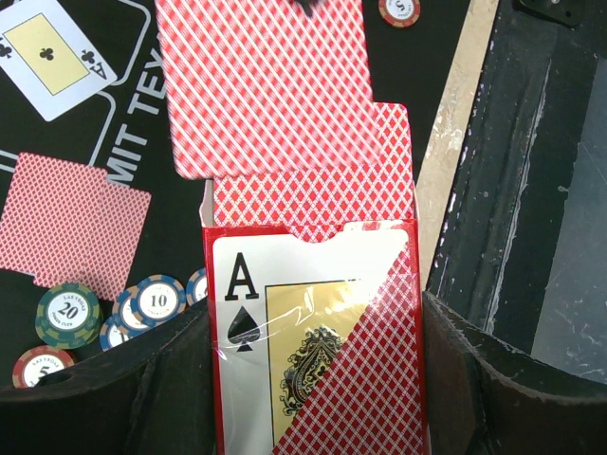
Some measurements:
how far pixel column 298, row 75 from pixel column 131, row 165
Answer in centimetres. 25.0 centimetres
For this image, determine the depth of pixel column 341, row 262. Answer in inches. 4.7 inches
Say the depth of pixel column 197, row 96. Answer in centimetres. 11.7 centimetres
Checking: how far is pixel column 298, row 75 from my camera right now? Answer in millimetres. 124 millimetres
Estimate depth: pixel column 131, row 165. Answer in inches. 13.2 inches
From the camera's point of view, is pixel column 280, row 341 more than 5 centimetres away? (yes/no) Yes
